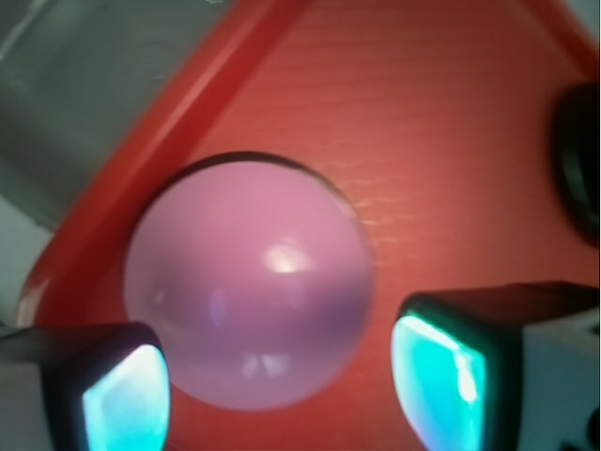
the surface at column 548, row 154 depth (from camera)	0.136 meters
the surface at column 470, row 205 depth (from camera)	0.129 meters
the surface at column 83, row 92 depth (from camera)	0.127 meters
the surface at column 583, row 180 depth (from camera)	0.121 meters
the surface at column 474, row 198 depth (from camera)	0.130 meters
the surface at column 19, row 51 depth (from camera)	0.123 meters
